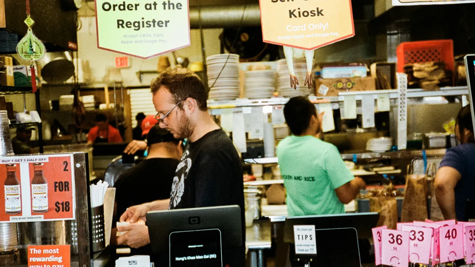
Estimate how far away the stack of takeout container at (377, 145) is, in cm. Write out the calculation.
Opposite edges: (366, 145), (392, 144)
Actual span: about 26.0 cm
Span in the image = sqrt((392 - 366)^2 + (145 - 144)^2) = 26 px
Focal length: about 440 px
Distance from the camera = focal length * actual span / span in the image = 440 * 26.0 / 26 = 440.0 cm
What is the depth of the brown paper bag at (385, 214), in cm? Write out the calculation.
Opposite edges: (388, 196), (388, 228)
Actual span: about 27.1 cm
Span in the image = 228 - 196 = 32 px
Distance from the camera = focal length * actual span / span in the image = 440 * 27.1 / 32 = 372.6 cm
